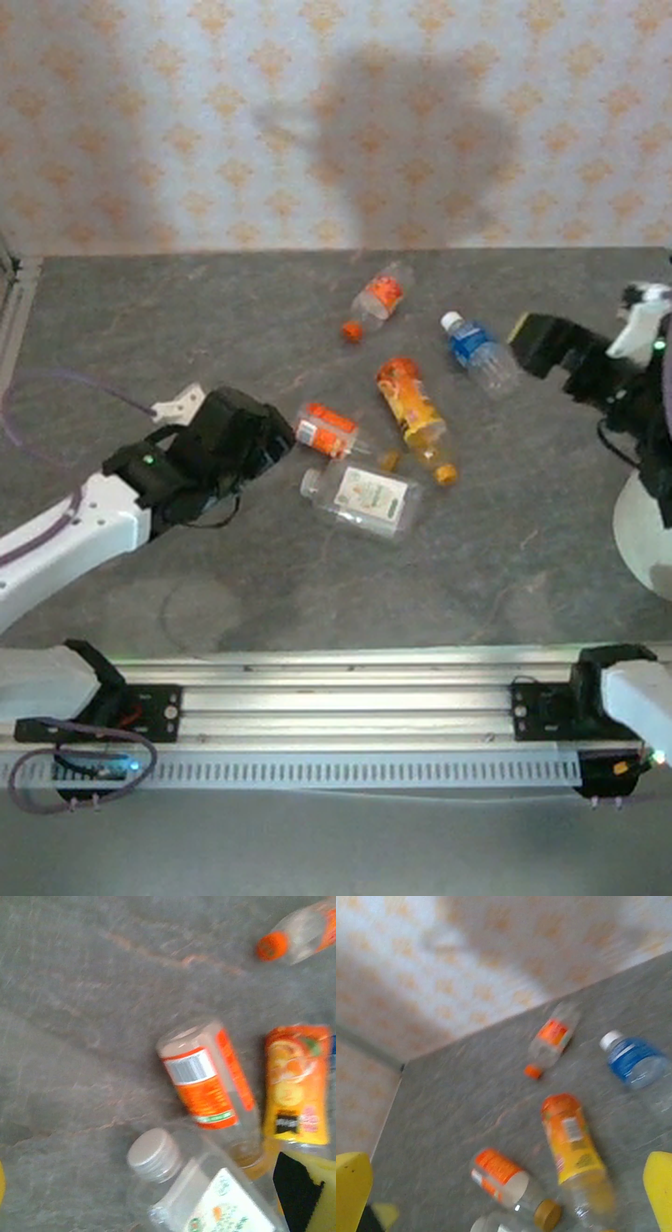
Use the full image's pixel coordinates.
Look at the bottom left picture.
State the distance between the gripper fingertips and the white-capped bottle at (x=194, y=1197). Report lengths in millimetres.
143
